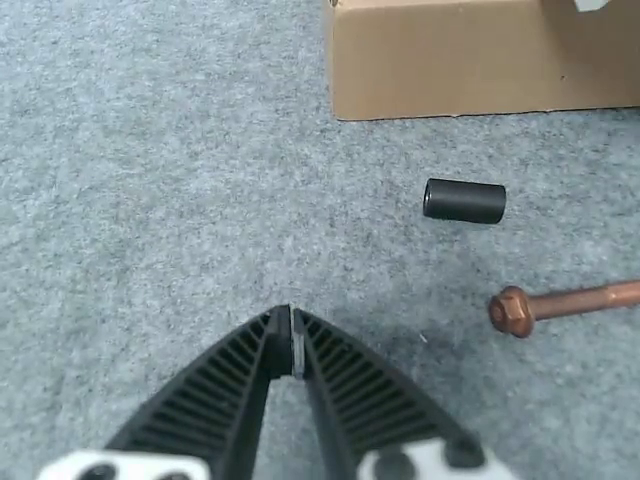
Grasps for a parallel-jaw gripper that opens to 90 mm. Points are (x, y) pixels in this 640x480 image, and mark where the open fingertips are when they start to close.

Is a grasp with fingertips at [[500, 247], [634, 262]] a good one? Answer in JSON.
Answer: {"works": false, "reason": "misses"}

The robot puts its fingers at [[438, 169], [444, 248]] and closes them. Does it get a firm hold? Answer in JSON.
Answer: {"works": true}

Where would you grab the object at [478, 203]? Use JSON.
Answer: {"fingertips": [[459, 241], [460, 178]]}

